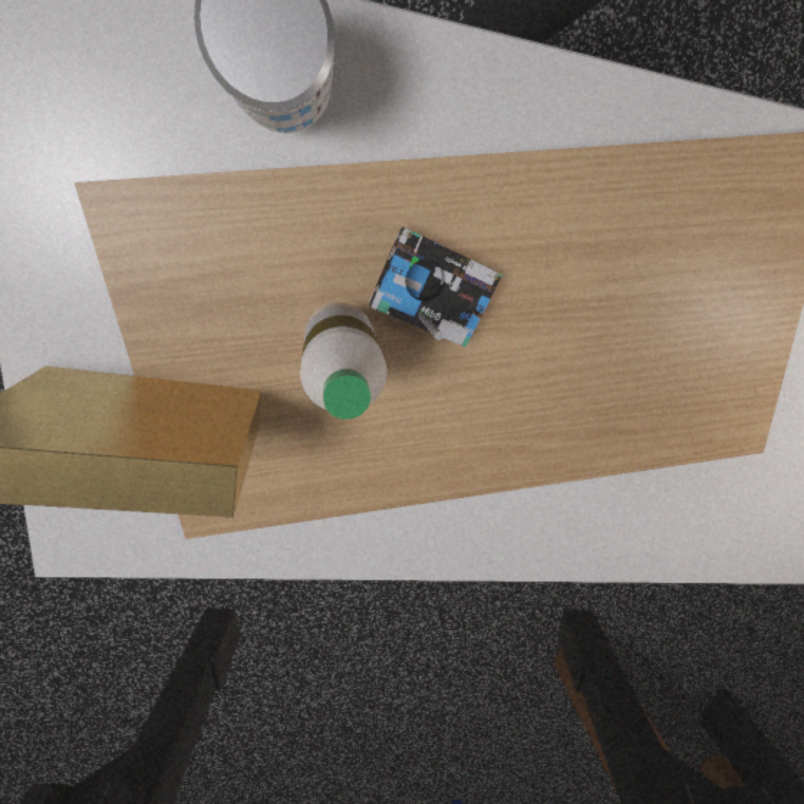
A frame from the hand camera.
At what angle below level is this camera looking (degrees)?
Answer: 65°
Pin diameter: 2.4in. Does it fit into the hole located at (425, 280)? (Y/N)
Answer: N
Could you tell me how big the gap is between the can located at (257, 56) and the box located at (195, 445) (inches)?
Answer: 8.4in
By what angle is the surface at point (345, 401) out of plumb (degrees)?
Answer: 90°
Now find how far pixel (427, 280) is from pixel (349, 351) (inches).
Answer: 5.5in
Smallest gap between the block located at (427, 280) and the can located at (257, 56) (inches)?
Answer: 4.0in
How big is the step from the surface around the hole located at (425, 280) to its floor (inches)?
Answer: 0.6in
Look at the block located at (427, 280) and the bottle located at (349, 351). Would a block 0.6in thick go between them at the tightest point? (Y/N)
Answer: N
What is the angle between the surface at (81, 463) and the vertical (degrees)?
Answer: 90°
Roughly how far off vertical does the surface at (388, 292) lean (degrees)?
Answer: 89°
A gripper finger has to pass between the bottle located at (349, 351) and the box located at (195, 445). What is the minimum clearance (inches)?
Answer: 2.3in
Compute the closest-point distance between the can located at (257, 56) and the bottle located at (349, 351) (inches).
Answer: 5.3in
